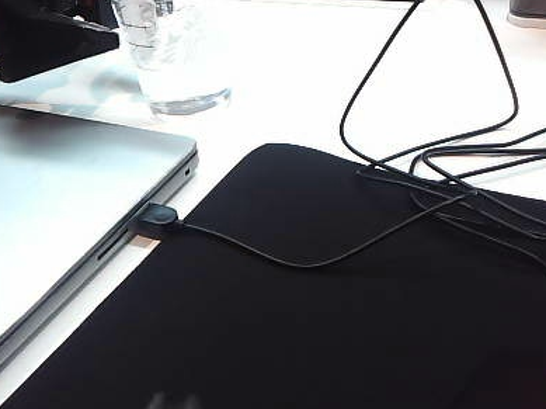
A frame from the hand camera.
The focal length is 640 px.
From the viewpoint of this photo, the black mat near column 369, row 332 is 27 cm away.
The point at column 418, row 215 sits 30 cm from the camera.
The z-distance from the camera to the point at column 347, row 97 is 46 cm.
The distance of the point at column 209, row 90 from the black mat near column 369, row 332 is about 24 cm.
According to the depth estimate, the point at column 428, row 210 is 30 cm from the camera.
